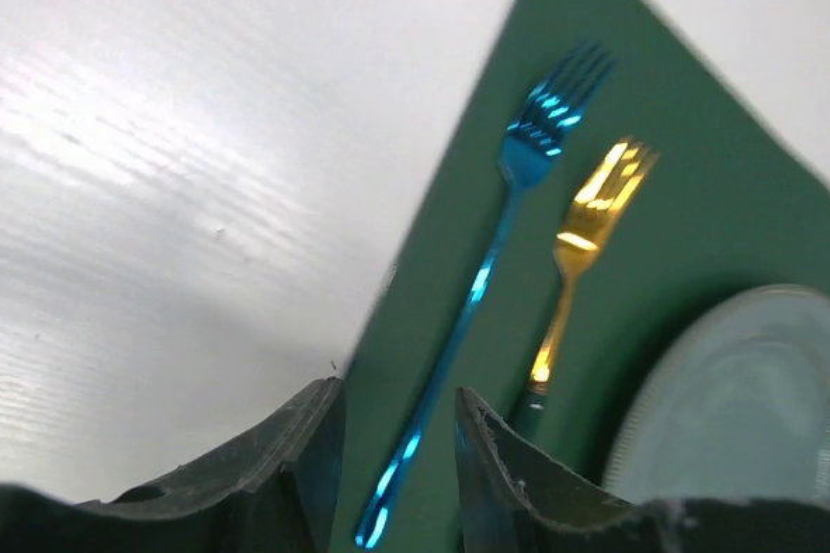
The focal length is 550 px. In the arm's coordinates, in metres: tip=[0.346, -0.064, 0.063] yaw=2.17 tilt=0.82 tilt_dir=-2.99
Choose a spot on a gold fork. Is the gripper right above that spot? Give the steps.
Gold fork: pixel (601, 200)
Where the gripper would land: (337, 352)
Offset right in the picture ≈ 0.117 m
Offset up in the picture ≈ 0.059 m
Picture right, in the arm's axes = (cos(yaw), sin(yaw)) = (cos(2.17), sin(2.17)) = (-0.564, 0.826)
Picture up, in the arm's axes = (-sin(yaw), cos(yaw)) = (-0.826, -0.564)
Move = offset right * picture right + offset up * picture up = 0.117 * (-0.564, 0.826) + 0.059 * (-0.826, -0.564) = (-0.115, 0.063) m
New position = tip + move = (0.346, -0.064) + (-0.115, 0.063) = (0.231, -0.001) m
Distance to move = sqrt((-0.115)^2 + 0.063^2) = 0.131 m
Lined up (within 0.02 m)? 0.131 >= 0.02, so no
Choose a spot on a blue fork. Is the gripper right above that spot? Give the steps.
Blue fork: pixel (555, 105)
Where the gripper would land: (337, 352)
Offset right in the picture ≈ 0.089 m
Offset up in the picture ≈ 0.094 m
Picture right, in the arm's axes = (cos(yaw), sin(yaw)) = (cos(2.17), sin(2.17)) = (-0.564, 0.826)
Picture up, in the arm's axes = (-sin(yaw), cos(yaw)) = (-0.826, -0.564)
Move = offset right * picture right + offset up * picture up = 0.089 * (-0.564, 0.826) + 0.094 * (-0.826, -0.564) = (-0.128, 0.020) m
New position = tip + move = (0.346, -0.064) + (-0.128, 0.020) = (0.218, -0.044) m
Distance to move = sqrt((-0.128)^2 + 0.020^2) = 0.130 m
Lined up (within 0.02 m)? 0.130 >= 0.02, so no
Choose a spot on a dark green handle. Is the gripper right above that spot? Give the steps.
Dark green handle: pixel (524, 420)
Where the gripper would land: (337, 352)
Offset right in the picture ≈ 0.081 m
Offset up in the picture ≈ -0.035 m
Picture right, in the arm's axes = (cos(yaw), sin(yaw)) = (cos(2.17), sin(2.17)) = (-0.564, 0.826)
Picture up, in the arm's axes = (-sin(yaw), cos(yaw)) = (-0.826, -0.564)
Move = offset right * picture right + offset up * picture up = 0.081 * (-0.564, 0.826) + (-0.035) * (-0.826, -0.564) = (-0.017, 0.087) m
New position = tip + move = (0.346, -0.064) + (-0.017, 0.087) = (0.329, 0.023) m
Distance to move = sqrt((-0.017)^2 + 0.087^2) = 0.089 m
Lined up (within 0.02 m)? 0.089 >= 0.02, so no
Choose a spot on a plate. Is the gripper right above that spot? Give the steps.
Plate: pixel (749, 407)
Where the gripper would land: (337, 352)
Offset right in the picture ≈ 0.233 m
Offset up in the picture ≈ -0.049 m
Picture right, in the arm's axes = (cos(yaw), sin(yaw)) = (cos(2.17), sin(2.17)) = (-0.564, 0.826)
Picture up, in the arm's axes = (-sin(yaw), cos(yaw)) = (-0.826, -0.564)
Move = offset right * picture right + offset up * picture up = 0.233 * (-0.564, 0.826) + (-0.049) * (-0.826, -0.564) = (-0.091, 0.220) m
New position = tip + move = (0.346, -0.064) + (-0.091, 0.220) = (0.255, 0.156) m
Distance to move = sqrt((-0.091)^2 + 0.220^2) = 0.238 m
Lined up (within 0.02 m)? 0.238 >= 0.02, so no
